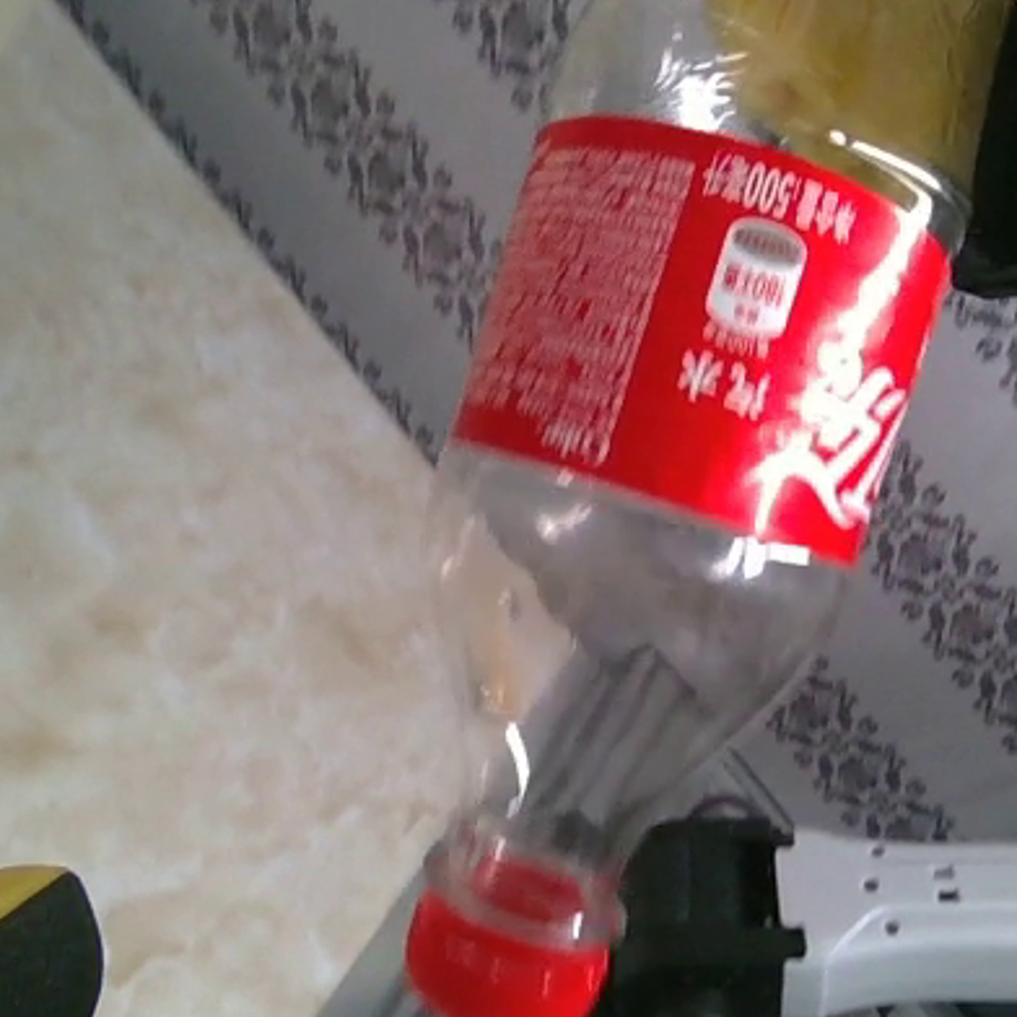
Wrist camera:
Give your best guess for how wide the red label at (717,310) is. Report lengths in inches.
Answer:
approximately 2in
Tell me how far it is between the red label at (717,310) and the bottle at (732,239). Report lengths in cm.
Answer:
approximately 1cm
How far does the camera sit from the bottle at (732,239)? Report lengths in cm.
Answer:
approximately 13cm
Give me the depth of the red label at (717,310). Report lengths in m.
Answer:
approximately 0.13m
